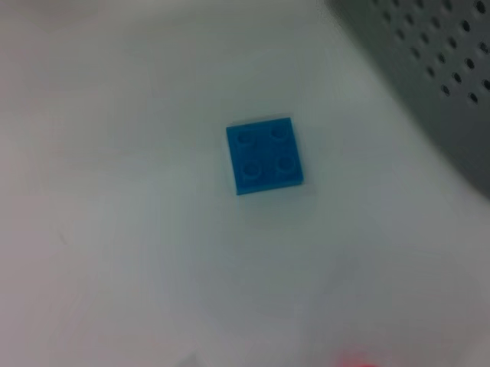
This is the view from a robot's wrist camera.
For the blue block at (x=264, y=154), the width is 0.03 metres.
